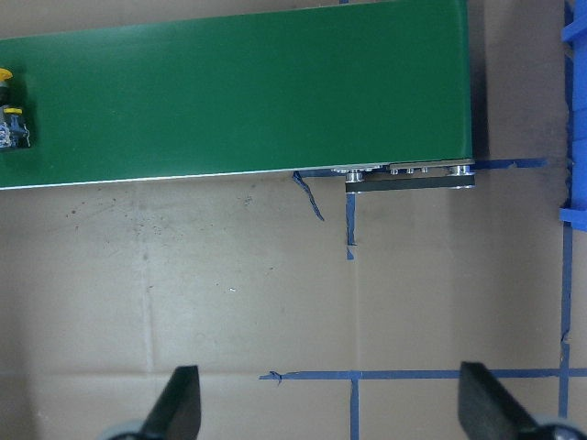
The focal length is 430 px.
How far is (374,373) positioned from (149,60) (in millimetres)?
420

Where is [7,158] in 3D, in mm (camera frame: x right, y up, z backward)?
(-295, 64, -436)

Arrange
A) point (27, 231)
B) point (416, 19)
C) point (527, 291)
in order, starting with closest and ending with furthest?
1. point (416, 19)
2. point (527, 291)
3. point (27, 231)

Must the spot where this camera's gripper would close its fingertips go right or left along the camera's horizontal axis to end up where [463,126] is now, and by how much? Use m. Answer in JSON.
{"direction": "right", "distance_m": 0.145}

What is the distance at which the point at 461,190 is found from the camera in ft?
1.560

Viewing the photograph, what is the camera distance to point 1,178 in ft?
1.437

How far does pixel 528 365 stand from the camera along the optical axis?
0.488 m

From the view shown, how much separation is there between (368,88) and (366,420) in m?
0.379

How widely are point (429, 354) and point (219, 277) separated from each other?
26.1 centimetres

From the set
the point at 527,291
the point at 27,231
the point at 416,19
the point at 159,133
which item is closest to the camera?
the point at 416,19

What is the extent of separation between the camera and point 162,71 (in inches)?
16.38

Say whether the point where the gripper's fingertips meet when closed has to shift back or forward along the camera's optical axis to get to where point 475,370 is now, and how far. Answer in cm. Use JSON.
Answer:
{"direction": "back", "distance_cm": 2.5}

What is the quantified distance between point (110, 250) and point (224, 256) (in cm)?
13.9

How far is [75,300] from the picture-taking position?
0.522m

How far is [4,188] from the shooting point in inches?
17.24

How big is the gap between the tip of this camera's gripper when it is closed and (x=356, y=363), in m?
0.365

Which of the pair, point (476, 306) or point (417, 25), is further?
point (476, 306)

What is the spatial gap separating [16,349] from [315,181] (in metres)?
0.430

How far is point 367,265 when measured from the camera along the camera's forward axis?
49.1 cm

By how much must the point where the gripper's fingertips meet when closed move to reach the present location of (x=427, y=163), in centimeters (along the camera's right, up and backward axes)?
(11.2, 11.1, -24.0)

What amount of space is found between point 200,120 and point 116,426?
0.398 m

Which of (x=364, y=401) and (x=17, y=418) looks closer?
(x=364, y=401)

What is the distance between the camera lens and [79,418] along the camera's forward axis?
0.536 meters

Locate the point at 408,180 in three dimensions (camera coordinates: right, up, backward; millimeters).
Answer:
(110, 39, -416)

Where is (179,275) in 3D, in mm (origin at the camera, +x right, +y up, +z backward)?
(-139, -66, -509)

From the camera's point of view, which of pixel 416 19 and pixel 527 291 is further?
pixel 527 291

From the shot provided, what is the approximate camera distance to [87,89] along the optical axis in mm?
423
